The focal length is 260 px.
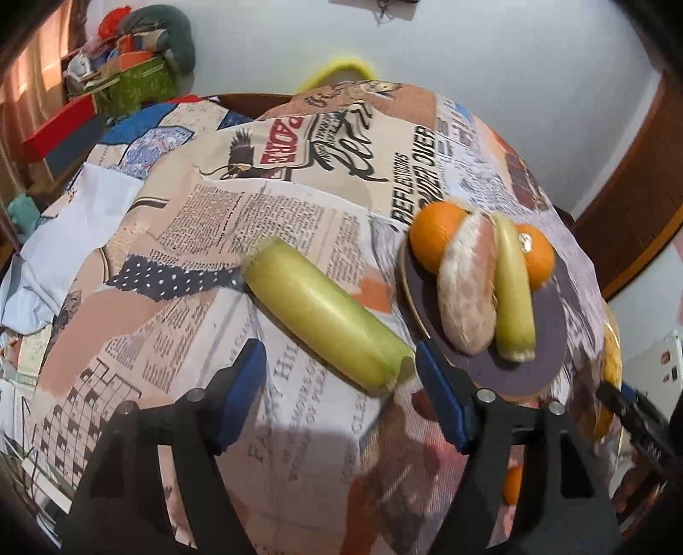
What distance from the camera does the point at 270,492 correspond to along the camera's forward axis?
9.7 centimetres

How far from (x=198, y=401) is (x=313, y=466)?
7.9 cm

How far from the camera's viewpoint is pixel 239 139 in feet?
0.875

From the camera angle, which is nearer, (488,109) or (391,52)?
(391,52)

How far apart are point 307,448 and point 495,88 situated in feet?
5.589

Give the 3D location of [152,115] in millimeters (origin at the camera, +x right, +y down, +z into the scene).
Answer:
(-608, -513, 554)

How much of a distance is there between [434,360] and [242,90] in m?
1.587

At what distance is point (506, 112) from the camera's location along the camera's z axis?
3.677 feet

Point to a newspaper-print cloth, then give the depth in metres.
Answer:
(214,222), 0.206 metres

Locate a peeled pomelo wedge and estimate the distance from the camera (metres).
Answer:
(468, 295), 0.152 metres

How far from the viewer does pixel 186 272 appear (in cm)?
18.1

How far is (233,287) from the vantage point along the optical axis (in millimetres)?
159

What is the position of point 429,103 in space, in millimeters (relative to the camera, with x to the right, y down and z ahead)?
(194, -385, 470)

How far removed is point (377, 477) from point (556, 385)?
0.608ft

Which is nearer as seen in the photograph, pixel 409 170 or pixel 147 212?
pixel 147 212

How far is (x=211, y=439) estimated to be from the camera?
5.4cm

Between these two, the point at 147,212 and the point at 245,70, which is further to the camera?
the point at 245,70

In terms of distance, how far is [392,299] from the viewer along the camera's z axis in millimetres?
186

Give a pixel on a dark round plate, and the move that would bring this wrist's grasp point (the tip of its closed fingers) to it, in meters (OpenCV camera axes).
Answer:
(551,329), offset (0.206, 0.018, 0.064)

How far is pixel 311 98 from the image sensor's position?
0.488 meters
